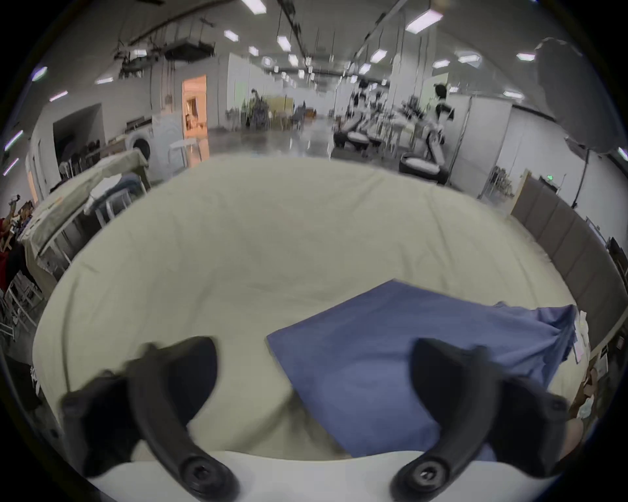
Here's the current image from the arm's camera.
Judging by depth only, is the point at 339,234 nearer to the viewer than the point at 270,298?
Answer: nope
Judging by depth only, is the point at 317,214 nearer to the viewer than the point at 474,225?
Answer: yep
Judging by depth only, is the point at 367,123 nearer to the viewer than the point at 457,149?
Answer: nope
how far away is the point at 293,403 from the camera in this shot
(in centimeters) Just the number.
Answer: 13.4
